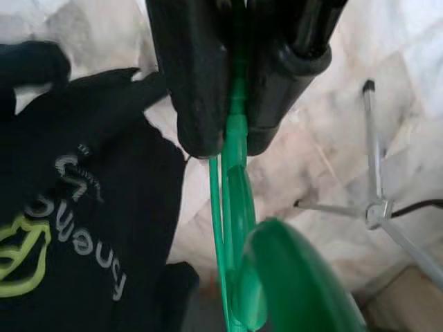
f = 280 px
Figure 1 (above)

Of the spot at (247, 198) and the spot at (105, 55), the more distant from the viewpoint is the spot at (105, 55).
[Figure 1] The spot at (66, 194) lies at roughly 29.9 cm from the camera.
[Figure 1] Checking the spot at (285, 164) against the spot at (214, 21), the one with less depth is the spot at (214, 21).
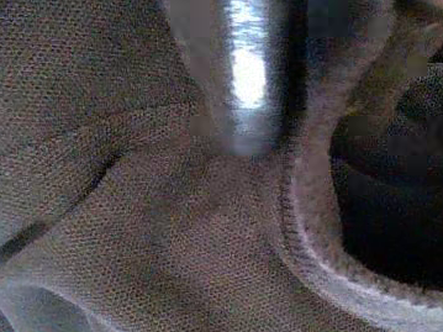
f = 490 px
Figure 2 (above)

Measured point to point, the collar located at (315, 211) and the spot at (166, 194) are 4.4 cm apart.
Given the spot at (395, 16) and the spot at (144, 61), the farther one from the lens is the spot at (144, 61).
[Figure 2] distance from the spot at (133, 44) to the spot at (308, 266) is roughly 5.3 cm
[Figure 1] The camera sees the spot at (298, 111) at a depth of 83.5 cm.
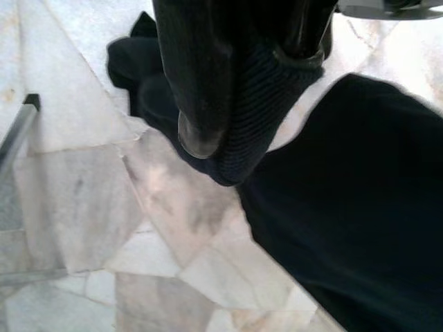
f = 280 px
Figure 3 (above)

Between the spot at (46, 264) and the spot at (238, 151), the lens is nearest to the spot at (238, 151).
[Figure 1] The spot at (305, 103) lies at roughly 82.1 cm from the camera.
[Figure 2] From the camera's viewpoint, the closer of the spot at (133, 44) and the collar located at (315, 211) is the collar located at (315, 211).
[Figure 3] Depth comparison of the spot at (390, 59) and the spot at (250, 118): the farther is the spot at (390, 59).
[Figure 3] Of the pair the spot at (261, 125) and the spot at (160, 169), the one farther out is the spot at (160, 169).
